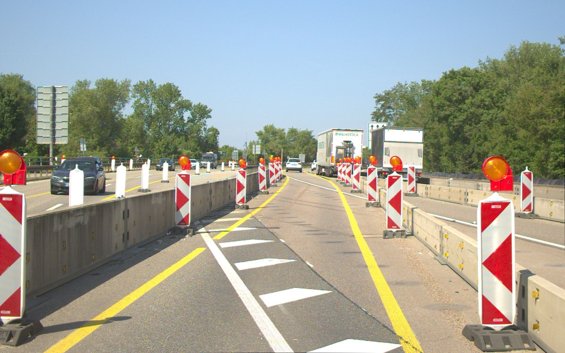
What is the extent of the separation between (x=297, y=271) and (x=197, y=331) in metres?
5.00

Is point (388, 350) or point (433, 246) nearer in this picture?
point (388, 350)

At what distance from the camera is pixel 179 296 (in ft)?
36.8

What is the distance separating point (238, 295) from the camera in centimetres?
1137

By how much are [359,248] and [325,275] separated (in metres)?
3.94

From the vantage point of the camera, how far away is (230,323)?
949cm

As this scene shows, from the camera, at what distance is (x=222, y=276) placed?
13.0 m

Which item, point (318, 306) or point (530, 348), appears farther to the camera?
point (318, 306)

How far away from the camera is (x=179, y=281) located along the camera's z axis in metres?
12.5

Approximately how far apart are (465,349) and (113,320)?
3.32m

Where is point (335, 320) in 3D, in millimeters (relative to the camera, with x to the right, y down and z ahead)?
(531, 1429, 9812)

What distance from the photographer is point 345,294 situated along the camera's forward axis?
38.2 ft

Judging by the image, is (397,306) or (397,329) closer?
(397,329)

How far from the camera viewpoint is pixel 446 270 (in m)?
14.1

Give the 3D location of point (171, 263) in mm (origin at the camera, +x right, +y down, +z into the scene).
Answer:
(-1582, 1306, 14644)

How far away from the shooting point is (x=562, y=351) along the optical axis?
296 inches

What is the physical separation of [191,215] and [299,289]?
8297 millimetres

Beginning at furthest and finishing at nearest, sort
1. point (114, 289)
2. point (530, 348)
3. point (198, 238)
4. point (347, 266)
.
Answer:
point (198, 238) → point (347, 266) → point (114, 289) → point (530, 348)

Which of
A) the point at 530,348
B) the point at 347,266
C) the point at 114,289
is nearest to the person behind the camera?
the point at 530,348

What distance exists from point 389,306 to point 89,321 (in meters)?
3.22

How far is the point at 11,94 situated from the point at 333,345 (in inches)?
2701

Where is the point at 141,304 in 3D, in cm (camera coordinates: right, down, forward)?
(-147, 137, 1058)

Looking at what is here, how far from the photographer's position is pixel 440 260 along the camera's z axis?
608 inches
